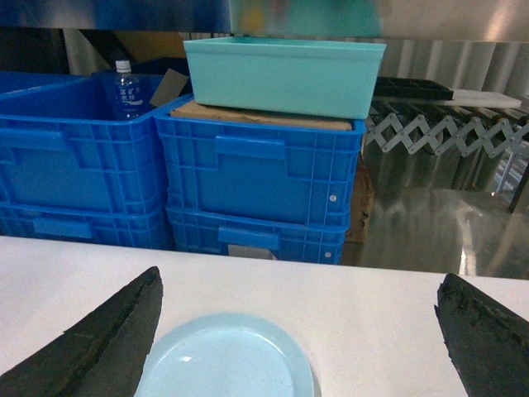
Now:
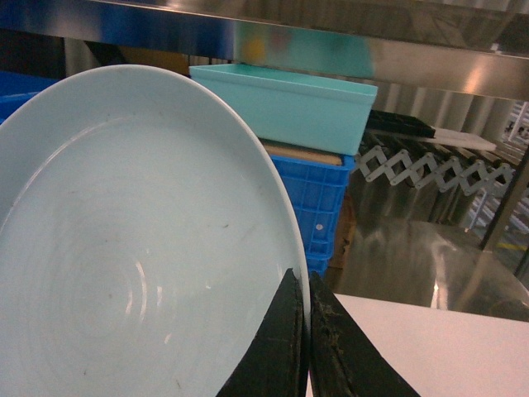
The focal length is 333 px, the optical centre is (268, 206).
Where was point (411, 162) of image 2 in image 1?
[429, 128]
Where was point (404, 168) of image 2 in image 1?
[422, 134]
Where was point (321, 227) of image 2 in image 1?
[335, 198]
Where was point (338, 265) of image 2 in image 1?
[358, 240]
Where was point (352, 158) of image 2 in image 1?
[363, 122]
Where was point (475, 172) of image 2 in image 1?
[499, 132]
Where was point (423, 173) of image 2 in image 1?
[443, 138]
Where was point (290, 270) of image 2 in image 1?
on the gripper
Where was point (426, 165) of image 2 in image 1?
[445, 129]
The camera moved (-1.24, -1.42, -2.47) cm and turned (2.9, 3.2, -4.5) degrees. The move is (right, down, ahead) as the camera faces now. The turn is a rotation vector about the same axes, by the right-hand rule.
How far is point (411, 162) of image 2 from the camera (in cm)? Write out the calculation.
Same point in image 1: (429, 128)
Lens distortion: small
Without the rotation = (429, 128) rotated by (-2.9, -3.2, 4.5) degrees = (410, 159)
Parallax in y = 159 - 162 = -3 px, too small to triangulate
Estimated depth ~ 141.6 cm
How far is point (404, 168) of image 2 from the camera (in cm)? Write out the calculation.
Same point in image 1: (422, 134)
Lens distortion: small
Without the rotation = (422, 134) rotated by (-2.9, -3.2, 4.5) degrees = (403, 164)
Parallax in y = 164 - 168 = -4 px, too small to triangulate
Estimated depth ~ 143.7 cm
